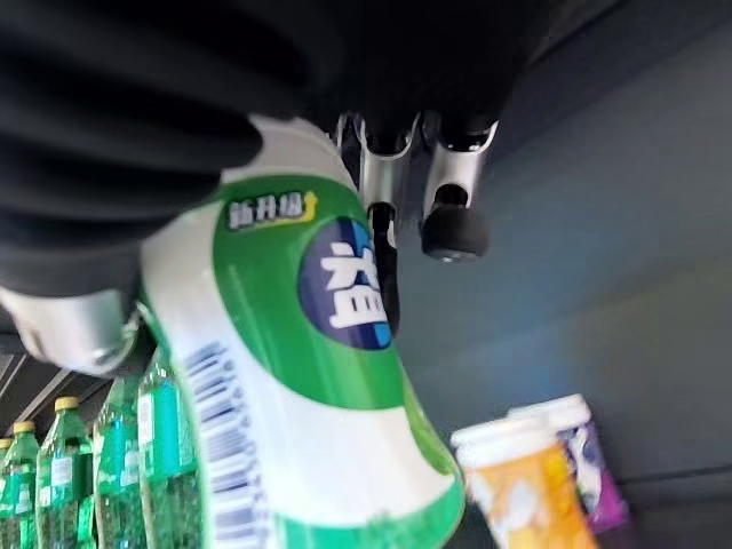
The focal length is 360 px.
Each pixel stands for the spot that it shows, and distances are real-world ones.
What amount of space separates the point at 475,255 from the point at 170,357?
89mm

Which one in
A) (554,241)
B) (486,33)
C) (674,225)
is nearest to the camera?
(486,33)

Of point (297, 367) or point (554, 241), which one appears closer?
point (297, 367)

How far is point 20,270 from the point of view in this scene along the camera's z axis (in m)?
0.061

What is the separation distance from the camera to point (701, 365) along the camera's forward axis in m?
0.293

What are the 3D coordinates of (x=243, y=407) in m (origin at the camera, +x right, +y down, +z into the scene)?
(-0.018, 0.020, 0.062)

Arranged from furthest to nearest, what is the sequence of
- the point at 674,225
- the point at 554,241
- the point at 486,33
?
the point at 554,241 → the point at 674,225 → the point at 486,33

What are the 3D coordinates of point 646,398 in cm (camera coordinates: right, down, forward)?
(25.8, 9.2, 31.3)

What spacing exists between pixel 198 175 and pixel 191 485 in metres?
0.249

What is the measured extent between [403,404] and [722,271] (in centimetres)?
36.5

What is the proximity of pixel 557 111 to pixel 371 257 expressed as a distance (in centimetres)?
37.9

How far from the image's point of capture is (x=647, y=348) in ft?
1.034

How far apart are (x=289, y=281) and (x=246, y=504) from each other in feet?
0.123

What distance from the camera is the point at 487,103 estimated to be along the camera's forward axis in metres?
0.076

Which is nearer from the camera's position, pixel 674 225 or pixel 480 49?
pixel 480 49

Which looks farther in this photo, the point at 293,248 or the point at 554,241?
the point at 554,241

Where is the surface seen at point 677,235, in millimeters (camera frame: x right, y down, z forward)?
(275, -48, 301)

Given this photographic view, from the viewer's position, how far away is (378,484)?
0.196 feet

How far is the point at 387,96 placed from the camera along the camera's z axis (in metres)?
0.070

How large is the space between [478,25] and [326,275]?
0.049 m

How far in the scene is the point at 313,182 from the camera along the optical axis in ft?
0.237

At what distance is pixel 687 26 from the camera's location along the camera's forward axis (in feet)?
0.952

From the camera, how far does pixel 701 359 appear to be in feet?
0.963
